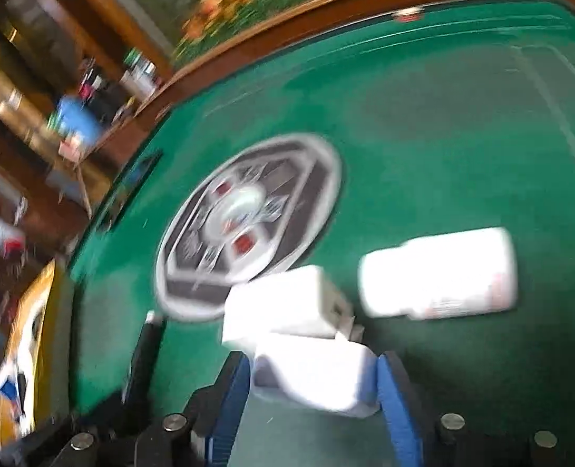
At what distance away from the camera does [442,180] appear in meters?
0.181

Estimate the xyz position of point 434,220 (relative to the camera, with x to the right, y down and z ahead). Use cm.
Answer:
(8.1, -0.9, 16.7)

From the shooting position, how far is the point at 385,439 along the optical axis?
4.41 inches

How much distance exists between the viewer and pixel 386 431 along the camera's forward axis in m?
0.114

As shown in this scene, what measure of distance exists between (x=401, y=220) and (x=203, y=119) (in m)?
0.428

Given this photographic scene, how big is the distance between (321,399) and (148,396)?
0.161m

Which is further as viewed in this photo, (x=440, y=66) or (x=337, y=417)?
(x=440, y=66)

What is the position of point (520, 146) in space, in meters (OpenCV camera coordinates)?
(0.147, -0.062, 0.164)

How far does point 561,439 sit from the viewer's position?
0.071 metres

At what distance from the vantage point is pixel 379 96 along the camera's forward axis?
277 millimetres

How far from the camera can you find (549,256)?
0.118 meters

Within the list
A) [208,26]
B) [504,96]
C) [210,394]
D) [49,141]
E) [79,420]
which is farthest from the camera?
[49,141]

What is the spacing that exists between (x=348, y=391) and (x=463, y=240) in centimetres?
7.3

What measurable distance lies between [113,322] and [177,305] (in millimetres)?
105

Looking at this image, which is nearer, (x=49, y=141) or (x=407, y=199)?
(x=407, y=199)

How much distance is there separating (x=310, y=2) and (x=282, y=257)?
1140 mm

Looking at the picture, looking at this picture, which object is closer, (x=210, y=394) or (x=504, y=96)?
(x=210, y=394)

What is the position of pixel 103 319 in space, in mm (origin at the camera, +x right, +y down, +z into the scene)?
(-202, 86, 301)

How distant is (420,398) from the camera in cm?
7.9

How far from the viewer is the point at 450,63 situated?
0.855ft

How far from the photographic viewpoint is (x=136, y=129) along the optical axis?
4.753 ft

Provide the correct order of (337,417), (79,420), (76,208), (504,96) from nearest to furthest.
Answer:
(337,417), (79,420), (504,96), (76,208)

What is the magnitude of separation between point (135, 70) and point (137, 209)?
1351mm
